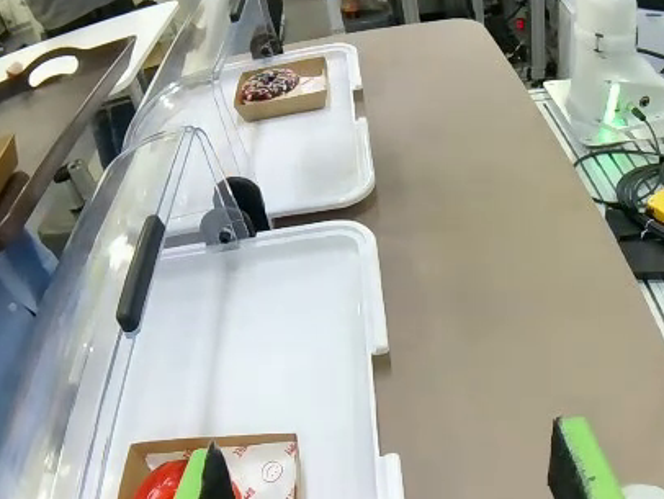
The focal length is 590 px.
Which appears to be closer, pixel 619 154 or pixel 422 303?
pixel 422 303

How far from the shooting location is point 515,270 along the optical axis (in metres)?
0.567

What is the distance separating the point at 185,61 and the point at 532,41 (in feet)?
7.241

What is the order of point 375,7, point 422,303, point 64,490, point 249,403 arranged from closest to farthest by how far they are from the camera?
point 64,490, point 249,403, point 422,303, point 375,7

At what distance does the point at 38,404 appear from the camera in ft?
1.048

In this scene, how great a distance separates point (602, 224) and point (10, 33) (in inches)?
191.75

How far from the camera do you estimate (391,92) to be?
2.875ft

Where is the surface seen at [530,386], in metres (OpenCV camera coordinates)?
(0.166, 0.114, 0.466)

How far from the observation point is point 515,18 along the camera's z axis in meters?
2.645

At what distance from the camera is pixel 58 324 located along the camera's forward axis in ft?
1.200

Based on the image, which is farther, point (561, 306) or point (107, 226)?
point (561, 306)

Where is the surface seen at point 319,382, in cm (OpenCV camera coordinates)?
(-1.1, 11.4, 50.3)

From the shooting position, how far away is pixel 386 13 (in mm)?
2531

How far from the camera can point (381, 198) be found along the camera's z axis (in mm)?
684

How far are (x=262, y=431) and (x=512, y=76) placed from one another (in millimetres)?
662

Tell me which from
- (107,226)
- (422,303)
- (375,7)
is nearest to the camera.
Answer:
(107,226)

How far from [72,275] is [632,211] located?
0.717 metres

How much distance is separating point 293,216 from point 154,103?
20.4 centimetres

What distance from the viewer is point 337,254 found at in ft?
2.015

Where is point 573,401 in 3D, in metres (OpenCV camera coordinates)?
(0.198, 0.124, 0.448)

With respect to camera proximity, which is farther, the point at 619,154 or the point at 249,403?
the point at 619,154

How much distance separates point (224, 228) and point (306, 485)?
282mm

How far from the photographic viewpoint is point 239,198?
63.7 cm
